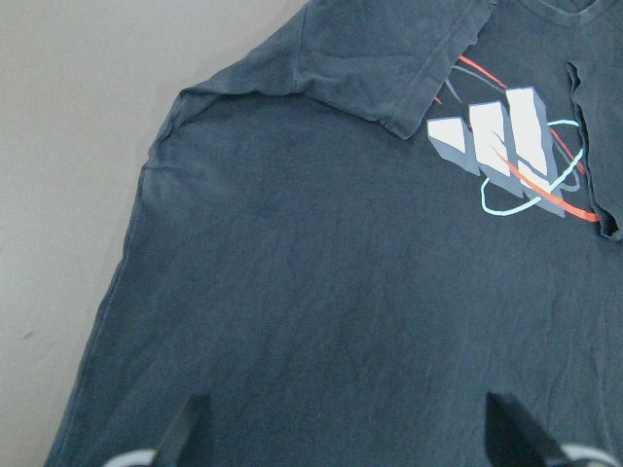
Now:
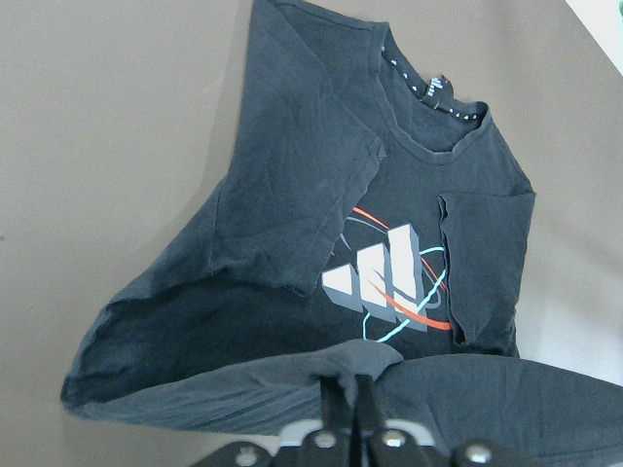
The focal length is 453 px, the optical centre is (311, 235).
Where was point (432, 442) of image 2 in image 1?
on the gripper
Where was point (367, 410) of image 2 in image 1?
on the gripper
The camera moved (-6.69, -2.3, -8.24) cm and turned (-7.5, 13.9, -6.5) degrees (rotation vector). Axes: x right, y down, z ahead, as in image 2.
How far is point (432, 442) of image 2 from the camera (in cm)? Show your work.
In image 1: it moves with the camera, so can't triangulate
Depth ~ 10.7 cm
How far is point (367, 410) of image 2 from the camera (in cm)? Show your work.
In image 1: it moves with the camera, so can't triangulate
Depth ~ 12.1 cm
